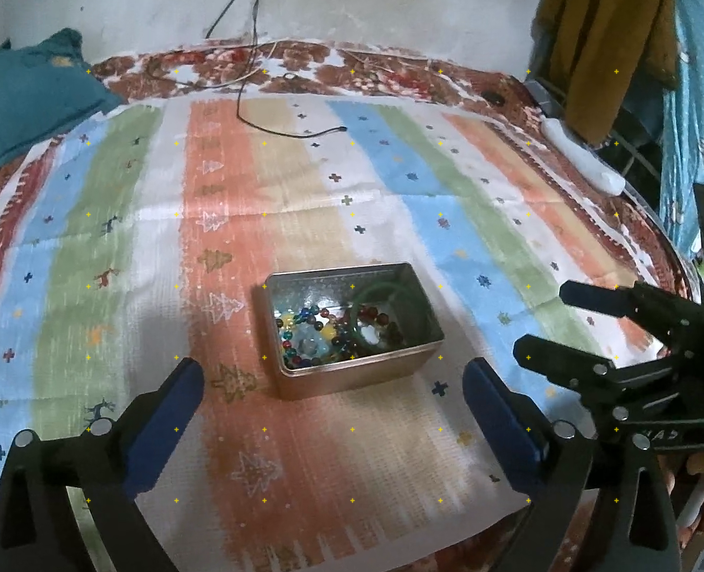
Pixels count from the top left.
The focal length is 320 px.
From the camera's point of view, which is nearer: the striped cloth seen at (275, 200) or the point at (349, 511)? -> the point at (349, 511)
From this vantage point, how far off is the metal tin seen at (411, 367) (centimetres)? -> roughly 28.4 cm
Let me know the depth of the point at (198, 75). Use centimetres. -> roughly 63.1 cm
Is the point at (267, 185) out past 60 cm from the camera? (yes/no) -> no
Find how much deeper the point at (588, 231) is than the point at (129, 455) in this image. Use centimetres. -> roughly 54.8 cm
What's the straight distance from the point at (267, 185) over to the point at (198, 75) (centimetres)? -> roughly 52.3 cm
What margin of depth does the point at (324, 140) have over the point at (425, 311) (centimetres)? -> roughly 26.0 cm
